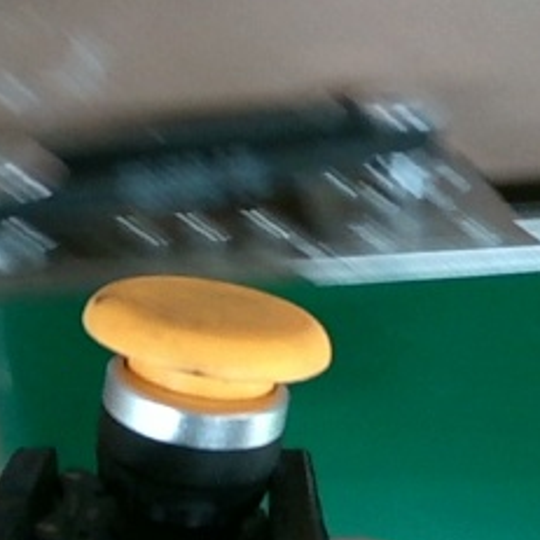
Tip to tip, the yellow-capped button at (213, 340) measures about 3.8cm.
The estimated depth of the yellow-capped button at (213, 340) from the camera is 13.2cm.
